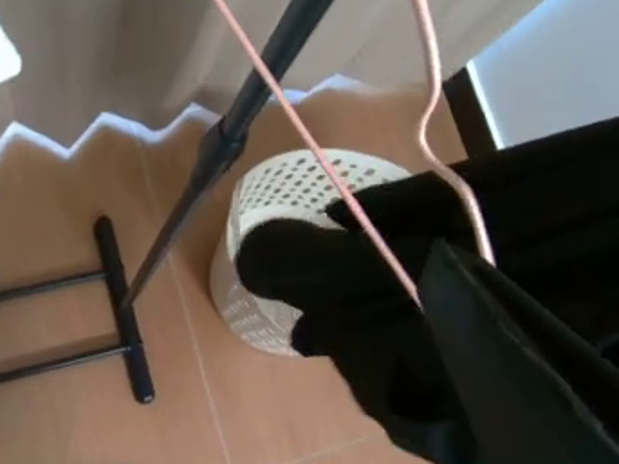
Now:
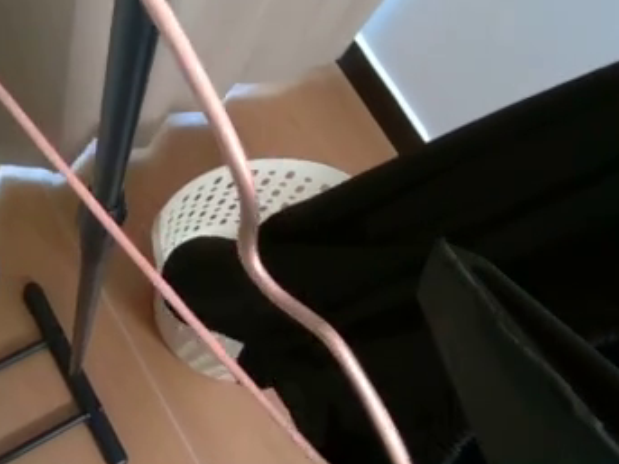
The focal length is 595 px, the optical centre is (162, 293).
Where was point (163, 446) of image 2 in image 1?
[188, 395]
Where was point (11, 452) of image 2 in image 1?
[53, 364]
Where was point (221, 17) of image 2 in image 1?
[342, 9]
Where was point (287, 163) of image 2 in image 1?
[370, 161]
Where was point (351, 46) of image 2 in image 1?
[460, 70]
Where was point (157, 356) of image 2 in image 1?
[203, 314]
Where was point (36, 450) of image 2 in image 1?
[75, 368]
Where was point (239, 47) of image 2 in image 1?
[350, 42]
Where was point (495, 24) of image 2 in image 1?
[607, 73]
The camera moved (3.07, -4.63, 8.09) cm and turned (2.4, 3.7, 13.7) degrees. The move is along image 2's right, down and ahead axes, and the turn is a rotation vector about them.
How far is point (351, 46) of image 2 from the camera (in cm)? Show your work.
In image 1: (460, 70)
Lens distortion: small
Without the rotation = (460, 70) rotated by (-2.4, -3.7, -13.7) degrees = (354, 47)
Disparity in x = 354 - 351 = 3 px, too small to triangulate
Depth by eye: about 148.4 cm
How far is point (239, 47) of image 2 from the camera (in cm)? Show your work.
In image 1: (350, 42)
Lens distortion: small
Without the rotation = (350, 42) rotated by (-2.4, -3.7, -13.7) degrees = (247, 43)
Disparity in x = 247 - 239 = 8 px, too small to triangulate
Depth by eye: about 120.7 cm
